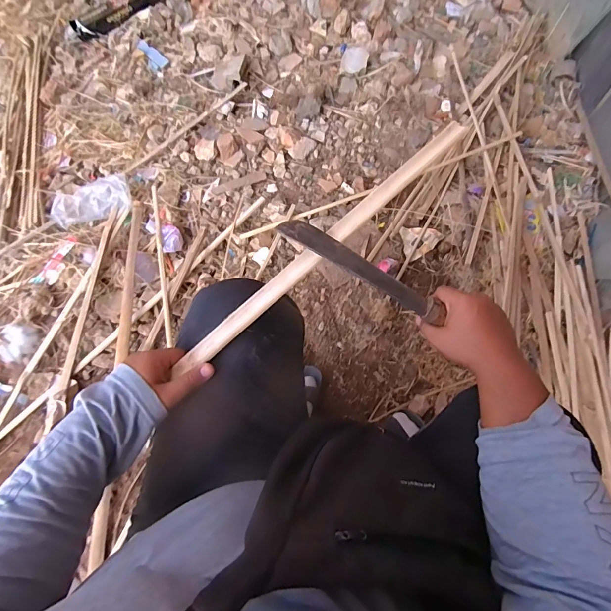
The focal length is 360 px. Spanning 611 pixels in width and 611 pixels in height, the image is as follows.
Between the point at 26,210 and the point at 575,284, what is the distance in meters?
1.459

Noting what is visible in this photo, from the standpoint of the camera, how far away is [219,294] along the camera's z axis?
491mm

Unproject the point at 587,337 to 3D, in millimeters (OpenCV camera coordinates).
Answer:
(614, 69, 732)

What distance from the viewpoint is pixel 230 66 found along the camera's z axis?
1246 millimetres

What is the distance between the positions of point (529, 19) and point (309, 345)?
4.590 feet

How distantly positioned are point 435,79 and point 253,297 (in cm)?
119.5

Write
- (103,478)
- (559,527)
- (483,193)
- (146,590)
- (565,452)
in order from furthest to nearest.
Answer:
1. (483,193)
2. (103,478)
3. (565,452)
4. (559,527)
5. (146,590)

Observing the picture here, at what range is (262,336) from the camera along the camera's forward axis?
46.7cm

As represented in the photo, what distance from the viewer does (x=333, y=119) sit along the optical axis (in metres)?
1.133

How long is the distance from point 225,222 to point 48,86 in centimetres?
90.1

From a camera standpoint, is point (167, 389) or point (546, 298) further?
point (546, 298)

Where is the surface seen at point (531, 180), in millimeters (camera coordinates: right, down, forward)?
(600, -330, 906)

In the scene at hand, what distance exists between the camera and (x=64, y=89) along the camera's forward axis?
1.307 meters

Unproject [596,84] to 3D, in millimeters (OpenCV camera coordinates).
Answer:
(827, -626, 962)

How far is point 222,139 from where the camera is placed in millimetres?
1076

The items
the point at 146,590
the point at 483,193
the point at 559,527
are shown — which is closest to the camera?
the point at 146,590

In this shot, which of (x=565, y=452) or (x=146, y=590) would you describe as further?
(x=565, y=452)

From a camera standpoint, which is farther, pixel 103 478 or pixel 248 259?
pixel 248 259

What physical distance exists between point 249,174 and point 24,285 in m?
0.659

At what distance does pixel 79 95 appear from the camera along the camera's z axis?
50.03 inches

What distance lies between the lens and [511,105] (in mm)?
1049

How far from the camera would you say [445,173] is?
3.245ft

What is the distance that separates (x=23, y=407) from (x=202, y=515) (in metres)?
0.746
